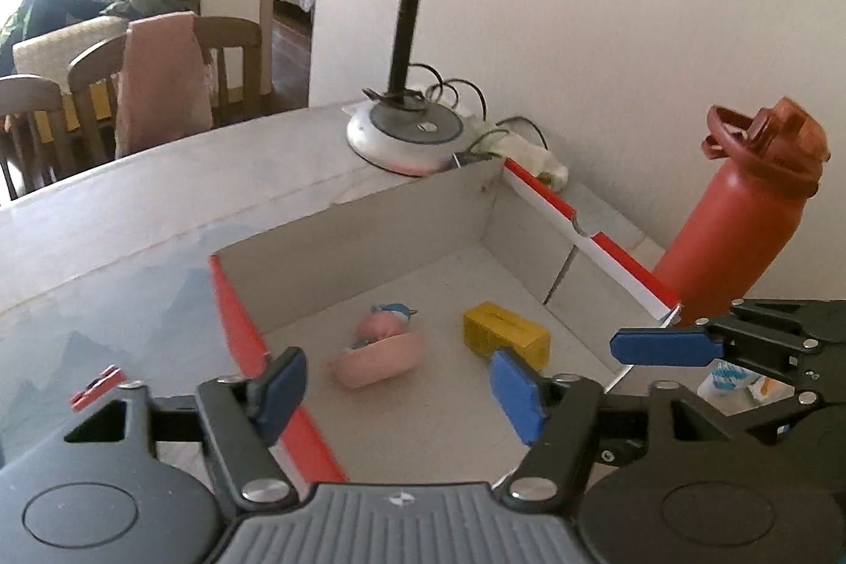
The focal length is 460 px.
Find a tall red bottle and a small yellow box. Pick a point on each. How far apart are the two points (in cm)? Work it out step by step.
Tall red bottle: at (734, 219), depth ≈ 32.6 cm
Small yellow box: at (506, 332), depth ≈ 33.6 cm
Offset across the image ≈ 23.3 cm
Depth offset = 33.6 - 32.6 = 1.0 cm
Distance = √(offset across the image² + depth offset²) = √(23.3² + 1.0²) = 23.3 cm
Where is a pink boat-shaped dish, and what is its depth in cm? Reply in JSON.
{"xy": [381, 353], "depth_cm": 31.3}
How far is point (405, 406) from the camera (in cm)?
33.0
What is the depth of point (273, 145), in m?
0.552
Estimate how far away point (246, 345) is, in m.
0.263
